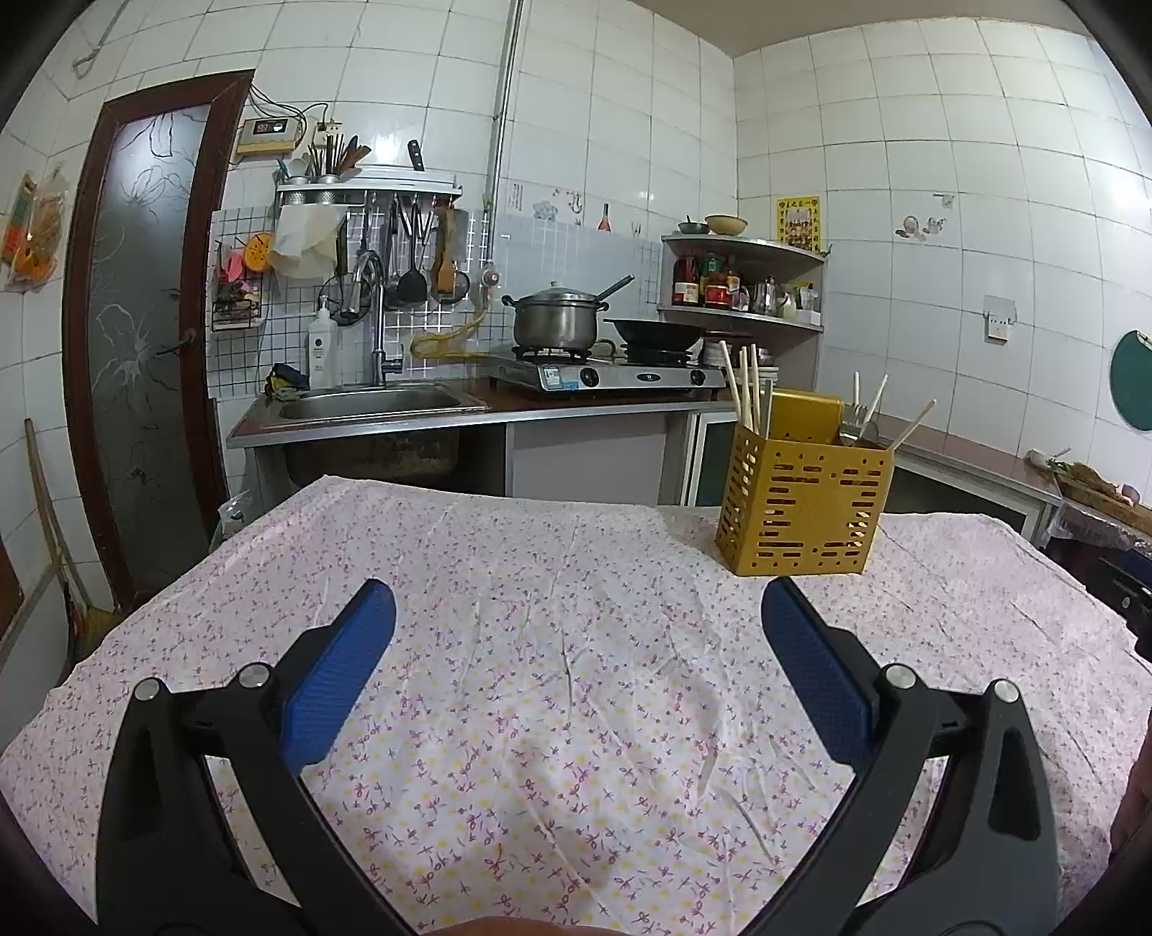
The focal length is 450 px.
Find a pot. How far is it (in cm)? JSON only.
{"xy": [558, 317], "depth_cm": 117.8}
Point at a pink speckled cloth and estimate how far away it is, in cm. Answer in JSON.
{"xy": [577, 732], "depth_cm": 20.7}
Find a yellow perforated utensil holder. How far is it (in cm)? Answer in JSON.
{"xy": [801, 508], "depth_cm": 35.9}
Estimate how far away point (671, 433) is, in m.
1.348
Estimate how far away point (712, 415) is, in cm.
134.0
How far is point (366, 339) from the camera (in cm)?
123.2
